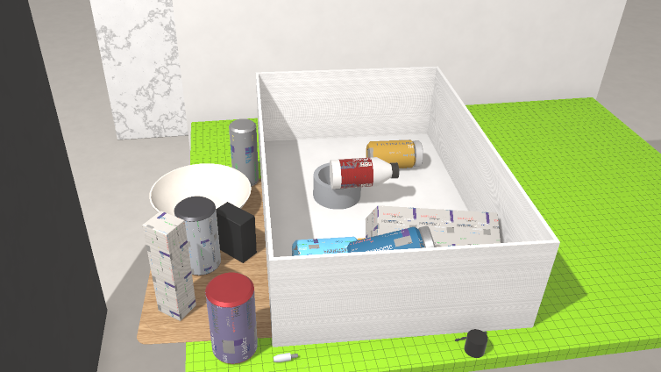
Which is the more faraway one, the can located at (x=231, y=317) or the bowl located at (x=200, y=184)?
bowl

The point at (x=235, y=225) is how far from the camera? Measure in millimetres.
986

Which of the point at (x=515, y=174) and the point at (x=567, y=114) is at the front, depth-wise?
point at (x=515, y=174)

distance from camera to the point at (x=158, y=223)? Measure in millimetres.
834

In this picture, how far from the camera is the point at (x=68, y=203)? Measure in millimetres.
1421

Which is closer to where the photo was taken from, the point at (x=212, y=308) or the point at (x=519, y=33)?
point at (x=212, y=308)

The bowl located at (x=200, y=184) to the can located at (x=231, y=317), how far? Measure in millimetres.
458

